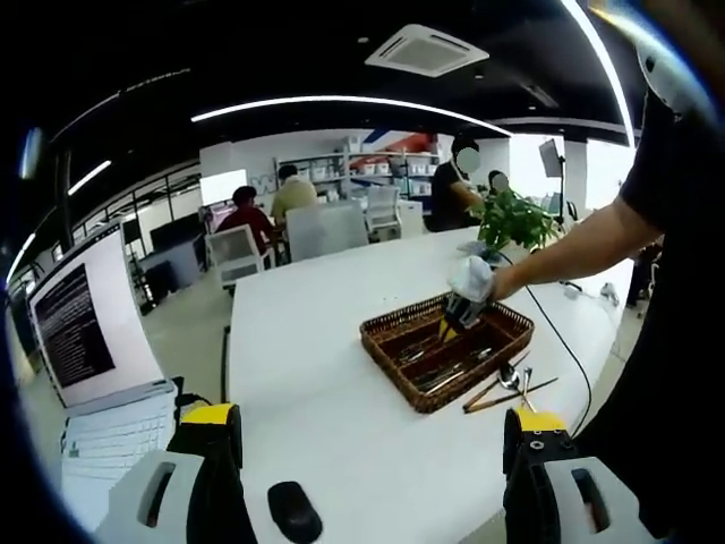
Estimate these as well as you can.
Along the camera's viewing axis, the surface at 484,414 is 349 millimeters out.
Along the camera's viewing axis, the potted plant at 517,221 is 751 millimeters out.
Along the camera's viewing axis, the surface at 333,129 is 4511 millimeters out.
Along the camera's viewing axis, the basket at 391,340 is 495 millimeters out.
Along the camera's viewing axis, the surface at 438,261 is 1005 millimeters out.
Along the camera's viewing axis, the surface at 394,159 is 3630 millimeters out.
